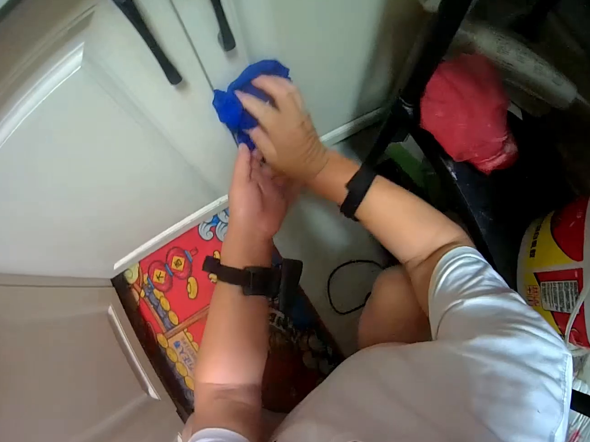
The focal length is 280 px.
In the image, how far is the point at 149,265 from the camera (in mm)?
742

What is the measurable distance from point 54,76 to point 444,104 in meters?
0.375

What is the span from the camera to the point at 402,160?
1.757 ft

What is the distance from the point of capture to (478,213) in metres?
0.308

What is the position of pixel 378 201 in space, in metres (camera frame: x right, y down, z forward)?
(0.107, -0.026, 0.344)

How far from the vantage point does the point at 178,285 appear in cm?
72.6

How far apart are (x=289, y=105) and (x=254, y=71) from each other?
0.191ft

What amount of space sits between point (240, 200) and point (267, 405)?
601mm

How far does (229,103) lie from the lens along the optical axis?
301mm

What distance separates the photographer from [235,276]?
13.38 inches

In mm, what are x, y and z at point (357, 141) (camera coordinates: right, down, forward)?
(172, -215, 725)

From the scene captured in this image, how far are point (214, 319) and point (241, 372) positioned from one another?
78 mm

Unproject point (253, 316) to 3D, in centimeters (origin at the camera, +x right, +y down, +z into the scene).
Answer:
(-5.1, 12.0, 33.7)

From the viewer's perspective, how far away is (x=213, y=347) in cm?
30.7

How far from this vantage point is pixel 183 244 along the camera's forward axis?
75.2 cm

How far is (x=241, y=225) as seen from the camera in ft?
1.163
